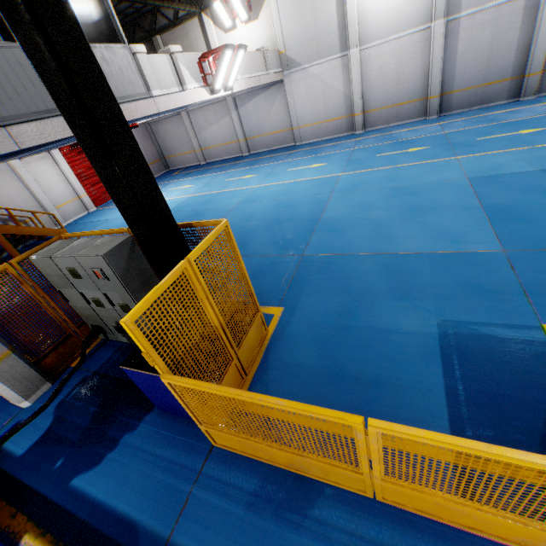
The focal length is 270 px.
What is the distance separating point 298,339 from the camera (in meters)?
4.69

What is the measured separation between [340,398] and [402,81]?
17.4 metres

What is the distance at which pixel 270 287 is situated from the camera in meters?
6.08

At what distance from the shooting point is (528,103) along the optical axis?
12750 millimetres

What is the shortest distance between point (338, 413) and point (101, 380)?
15.9 feet

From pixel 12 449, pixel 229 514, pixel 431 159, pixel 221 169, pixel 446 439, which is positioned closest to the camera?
pixel 446 439

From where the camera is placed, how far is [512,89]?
1347 cm

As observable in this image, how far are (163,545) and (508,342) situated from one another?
4.83m

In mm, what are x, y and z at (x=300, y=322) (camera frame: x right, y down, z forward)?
(506, 911, 4984)

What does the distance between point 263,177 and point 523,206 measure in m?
10.4

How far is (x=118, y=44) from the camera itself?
686 centimetres

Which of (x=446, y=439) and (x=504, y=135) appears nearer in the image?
(x=446, y=439)

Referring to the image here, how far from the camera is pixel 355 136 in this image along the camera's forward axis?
16141 mm

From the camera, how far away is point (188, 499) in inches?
124

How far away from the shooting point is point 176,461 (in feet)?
11.6

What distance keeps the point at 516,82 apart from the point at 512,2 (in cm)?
318

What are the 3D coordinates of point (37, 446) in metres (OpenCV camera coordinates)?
(-3.67, 2.70, 4.25)

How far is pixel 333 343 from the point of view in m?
4.43

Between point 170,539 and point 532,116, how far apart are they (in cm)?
1697

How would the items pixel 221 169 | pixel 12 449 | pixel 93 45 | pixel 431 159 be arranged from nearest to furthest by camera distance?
pixel 12 449 → pixel 93 45 → pixel 431 159 → pixel 221 169

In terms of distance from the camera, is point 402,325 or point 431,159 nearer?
point 402,325

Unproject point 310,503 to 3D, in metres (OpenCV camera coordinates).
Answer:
(0.40, 2.41, 2.85)

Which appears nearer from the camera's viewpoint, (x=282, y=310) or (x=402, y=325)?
(x=402, y=325)
